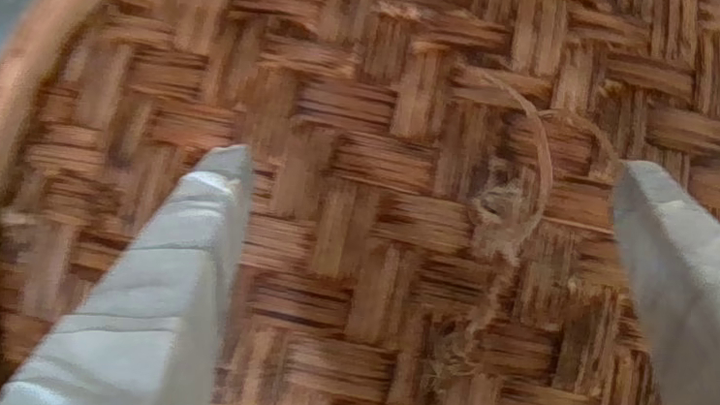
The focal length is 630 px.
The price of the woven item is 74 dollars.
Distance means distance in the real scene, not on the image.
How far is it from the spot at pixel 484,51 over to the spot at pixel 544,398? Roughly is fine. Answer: 0.09 m or so.
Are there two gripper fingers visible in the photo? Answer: Yes, two gripper fingers are visible.
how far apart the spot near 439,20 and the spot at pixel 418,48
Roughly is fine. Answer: Around 0.01 m.
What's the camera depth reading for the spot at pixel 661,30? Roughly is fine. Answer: The camera is 0.17 m from the spot at pixel 661,30.
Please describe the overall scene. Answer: The photo shows a close view of a brown woven surface with a curved rim at the upper left. Two pale, wrapped gripper fingers extend over it from the lower left and the right. Some loose, frayed fibres lie on the weave between them.
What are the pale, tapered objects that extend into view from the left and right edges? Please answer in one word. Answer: Fingers
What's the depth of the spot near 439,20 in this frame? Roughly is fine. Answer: About 0.17 m.
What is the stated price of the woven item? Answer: The stated price of the woven item is 74 dollars.
